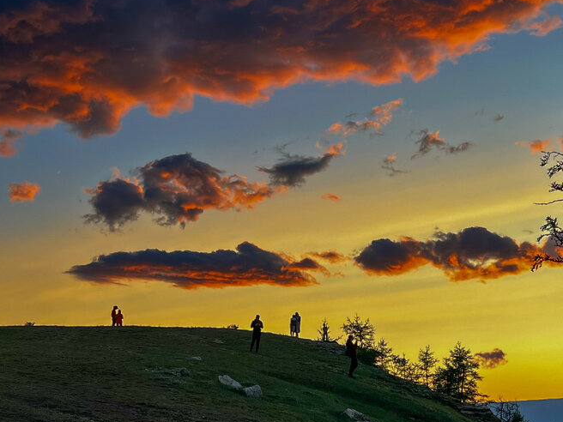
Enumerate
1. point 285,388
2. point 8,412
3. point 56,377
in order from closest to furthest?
point 8,412 → point 56,377 → point 285,388

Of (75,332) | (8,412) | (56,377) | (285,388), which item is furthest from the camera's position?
(75,332)

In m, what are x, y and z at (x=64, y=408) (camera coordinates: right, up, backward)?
(-7.07, -6.49, -20.02)

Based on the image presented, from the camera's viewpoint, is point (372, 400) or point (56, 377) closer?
point (56, 377)

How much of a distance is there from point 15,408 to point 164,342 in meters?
26.3

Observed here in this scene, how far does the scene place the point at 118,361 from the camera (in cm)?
3376

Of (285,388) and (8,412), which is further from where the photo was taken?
(285,388)

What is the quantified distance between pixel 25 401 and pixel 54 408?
47.7 inches

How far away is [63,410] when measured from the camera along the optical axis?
19698 millimetres

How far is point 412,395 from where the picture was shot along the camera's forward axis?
1688 inches

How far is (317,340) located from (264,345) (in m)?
12.5

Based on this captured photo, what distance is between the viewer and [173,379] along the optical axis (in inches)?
1162

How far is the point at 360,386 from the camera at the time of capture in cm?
3983

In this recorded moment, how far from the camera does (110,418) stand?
19.4 meters

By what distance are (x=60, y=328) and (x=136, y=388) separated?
29946 millimetres

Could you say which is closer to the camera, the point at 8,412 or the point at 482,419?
the point at 8,412

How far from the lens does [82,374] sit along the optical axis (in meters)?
28.8

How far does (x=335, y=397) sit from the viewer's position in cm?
3474

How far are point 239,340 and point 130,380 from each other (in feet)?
79.9

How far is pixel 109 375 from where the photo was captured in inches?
1147

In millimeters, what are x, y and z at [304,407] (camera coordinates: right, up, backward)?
(1074, -9463, -29564)

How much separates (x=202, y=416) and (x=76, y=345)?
69.8 feet

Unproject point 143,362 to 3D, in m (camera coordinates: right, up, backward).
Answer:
(-7.55, -8.37, -33.94)
